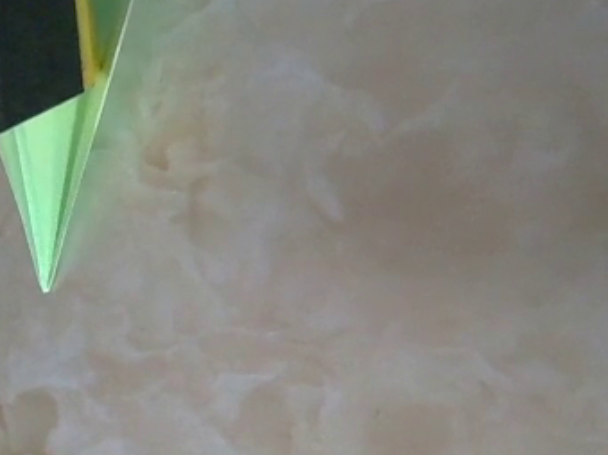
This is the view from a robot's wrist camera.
Input: Estimate the camera's range to the point at column 501, row 131. (in centimeters)
Output: 18.0 cm
Input: Estimate the camera's range to the point at column 379, row 248. (in centimeters)
Output: 19.3 cm
Input: Estimate the camera's range to the point at column 182, row 205. (in centimeters)
Output: 23.4 cm
